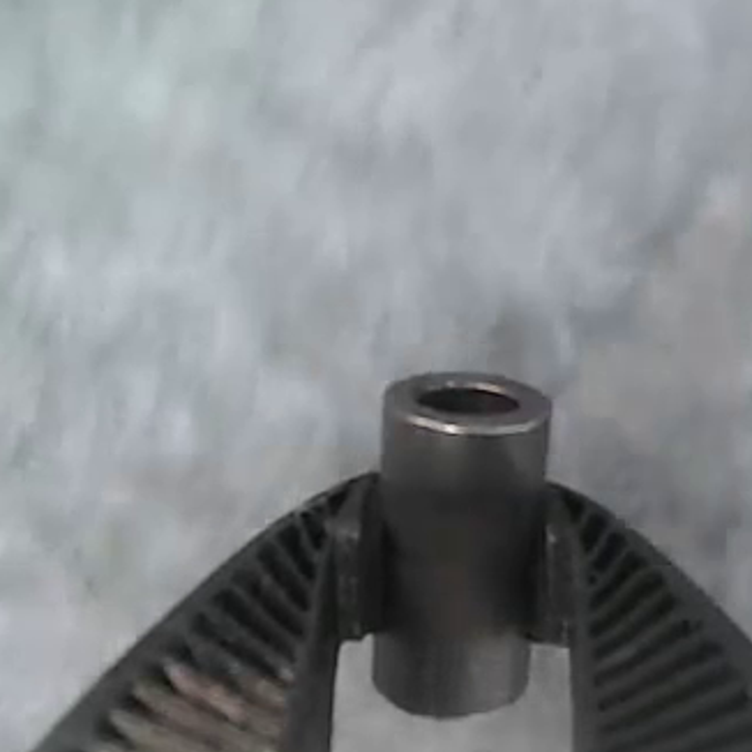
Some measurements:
The longest measurement of the dark sleeve at x=460, y=538 is around 3.8 centimeters.
The breadth of the dark sleeve at x=460, y=538 is about 1.7 centimeters.
Along the camera's viewing axis, the dark sleeve at x=460, y=538 is 10.8 centimeters out.
